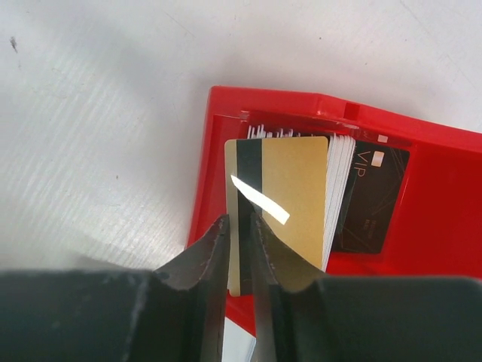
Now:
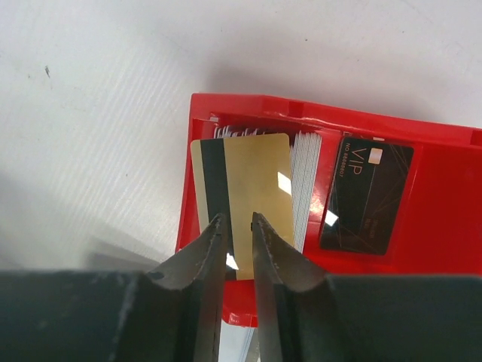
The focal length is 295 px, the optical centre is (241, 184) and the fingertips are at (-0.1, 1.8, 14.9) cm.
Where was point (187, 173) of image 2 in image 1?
[202, 175]
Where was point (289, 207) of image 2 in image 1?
[322, 213]
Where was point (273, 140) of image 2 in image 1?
[314, 143]
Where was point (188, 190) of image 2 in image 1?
[203, 195]
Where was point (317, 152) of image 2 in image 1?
[350, 156]
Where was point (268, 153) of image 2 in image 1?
[307, 157]
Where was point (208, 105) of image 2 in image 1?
[239, 100]
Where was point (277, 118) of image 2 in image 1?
[329, 120]
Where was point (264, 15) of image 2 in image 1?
[280, 7]
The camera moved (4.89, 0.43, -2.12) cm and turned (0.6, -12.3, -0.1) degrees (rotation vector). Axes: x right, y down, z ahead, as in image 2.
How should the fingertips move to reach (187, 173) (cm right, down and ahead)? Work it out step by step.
In image 1: (202, 175)
Lens distortion: small
Corrected for the turn = (202, 175) rotated by (-0.6, 12.3, 0.1) degrees = (266, 178)
Parallax in x = 266 − 187 = 79 px
Pixels from centre = 266 − 241 = 25 px
Depth = (focal length × move right − pixels from centre × move ahead) / parallax = (295 × 4.89 − 25 × (-2.12)) / 79 = (1442.55 − (-53)) / 79 = 1495.55 / 79 = 18.9 cm
Right of the camera = (x − centre x) × depth / focal length = (187 − 241) × 18.9 / 295 = -3.5 cm
Down from the camera = (y − centre y) × depth / focal length = (173 − 184) × 18.9 / 295 = -0.7 cm
From the fingertips = (right, down, depth) − fingertips = (-3.5, -0.7, 18.9) − (-0.1, 1.8, 14.9) = (-3.4, -2.5, 4.0) cm
Between the fingers? no
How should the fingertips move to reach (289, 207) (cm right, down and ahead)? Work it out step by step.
In image 1: (322, 213)
Lens distortion: small
Corrected for the turn = (322, 213) rotated by (-0.6, 12.3, 0.1) degrees = (396, 219)
Parallax in x = 396 − 289 = 107 px
Pixels from centre = 396 − 241 = 155 px
Depth = (focal length × move right − pixels from centre × move ahead) / parallax = (295 × 4.89 − 155 × (-2.12)) / 107 = (1442.55 − (-328.6)) / 107 = 1771.15 / 107 = 16.6 cm
Right of the camera = (x − centre x) × depth / focal length = (289 − 241) × 16.6 / 295 = 2.7 cm
Down from the camera = (y − centre y) × depth / focal length = (207 − 184) × 16.6 / 295 = 1.3 cm
From the fingertips = (right, down, depth) − fingertips = (2.7, 1.3, 16.6) − (-0.1, 1.8, 14.9) = (2.8, -0.5, 1.7) cm
Between the fingers? maybe
